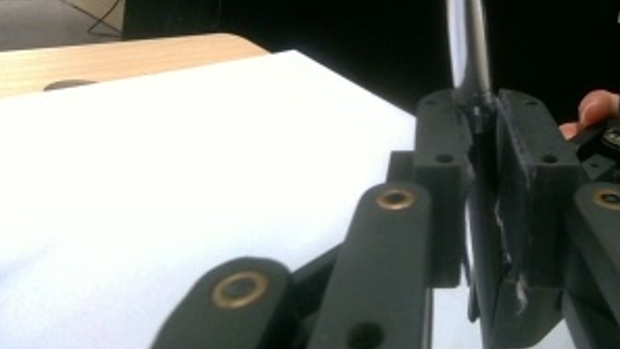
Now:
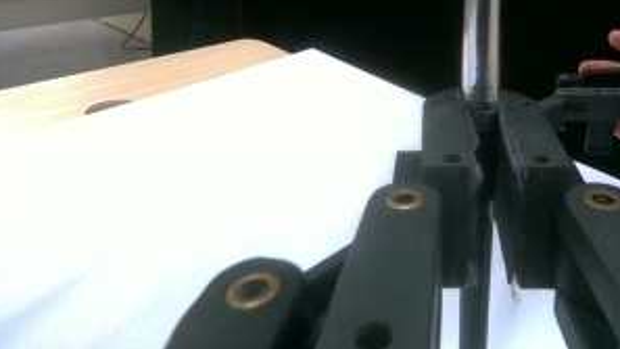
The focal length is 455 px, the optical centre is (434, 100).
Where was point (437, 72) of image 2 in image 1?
[415, 89]
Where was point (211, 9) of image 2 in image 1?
[190, 2]
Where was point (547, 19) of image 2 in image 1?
[529, 48]
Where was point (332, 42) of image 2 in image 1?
[316, 47]
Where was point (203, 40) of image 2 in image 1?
[177, 33]
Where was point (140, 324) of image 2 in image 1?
[77, 325]
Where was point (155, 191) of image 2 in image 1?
[112, 179]
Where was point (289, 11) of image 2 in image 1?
[270, 13]
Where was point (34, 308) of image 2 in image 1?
out of view
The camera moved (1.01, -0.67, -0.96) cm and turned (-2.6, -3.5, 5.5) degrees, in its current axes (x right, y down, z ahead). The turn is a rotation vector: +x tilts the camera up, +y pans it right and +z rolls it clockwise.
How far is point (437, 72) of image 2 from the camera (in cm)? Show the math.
Same point in image 1: (415, 89)
Lens distortion: small
Without the rotation = (415, 89) rotated by (2.6, 3.5, -5.5) degrees = (441, 69)
Shift in x = 441 - 437 = 4 px, too small to triangulate
Estimated depth ~ 127.7 cm
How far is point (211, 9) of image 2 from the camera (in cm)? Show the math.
Same point in image 1: (190, 2)
Lens distortion: small
Without the rotation = (190, 2) rotated by (2.6, 3.5, -5.5) degrees = (214, 6)
Shift in x = 214 - 211 = 3 px, too small to triangulate
Estimated depth ~ 138.9 cm
